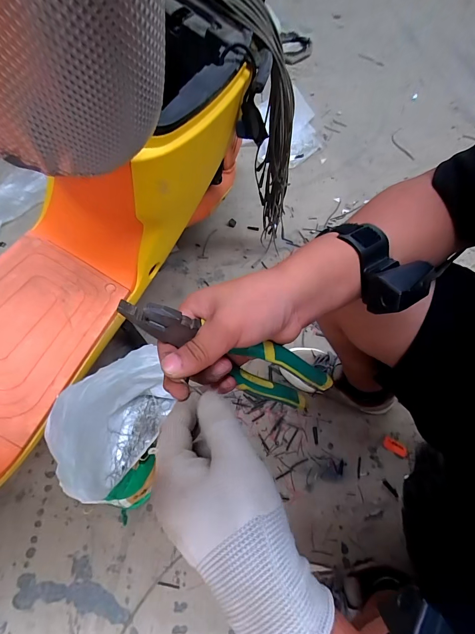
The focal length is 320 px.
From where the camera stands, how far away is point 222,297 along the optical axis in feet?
0.795

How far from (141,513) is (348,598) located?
407 millimetres

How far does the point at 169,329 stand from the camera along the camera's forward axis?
0.249 m

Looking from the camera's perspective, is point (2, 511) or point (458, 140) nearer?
point (2, 511)

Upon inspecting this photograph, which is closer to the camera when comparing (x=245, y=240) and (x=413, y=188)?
(x=413, y=188)

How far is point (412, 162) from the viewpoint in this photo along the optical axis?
122.2cm

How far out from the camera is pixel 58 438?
52.4 centimetres

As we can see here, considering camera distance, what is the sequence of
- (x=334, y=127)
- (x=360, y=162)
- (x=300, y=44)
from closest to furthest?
(x=360, y=162), (x=334, y=127), (x=300, y=44)

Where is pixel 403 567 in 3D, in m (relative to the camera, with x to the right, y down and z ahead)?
(0.322, 0.486, 0.622)

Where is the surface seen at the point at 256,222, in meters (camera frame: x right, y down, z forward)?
(0.062, -0.314, 1.064)

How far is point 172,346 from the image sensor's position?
25.7cm

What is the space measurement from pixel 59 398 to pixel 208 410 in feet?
1.312

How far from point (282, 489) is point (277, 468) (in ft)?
0.137

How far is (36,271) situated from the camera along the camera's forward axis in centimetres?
61.4

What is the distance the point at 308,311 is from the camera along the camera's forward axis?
270mm

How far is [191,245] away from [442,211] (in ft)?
2.636

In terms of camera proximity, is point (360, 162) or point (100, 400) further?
point (360, 162)

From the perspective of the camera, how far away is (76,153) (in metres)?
0.441

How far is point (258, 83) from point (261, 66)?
5.4cm

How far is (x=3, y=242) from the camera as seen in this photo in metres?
1.043

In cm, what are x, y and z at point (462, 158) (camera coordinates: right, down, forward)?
(21.9, -15.4, 31.3)

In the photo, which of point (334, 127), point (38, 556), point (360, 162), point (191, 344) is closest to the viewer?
point (191, 344)

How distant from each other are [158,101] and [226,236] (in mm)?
688
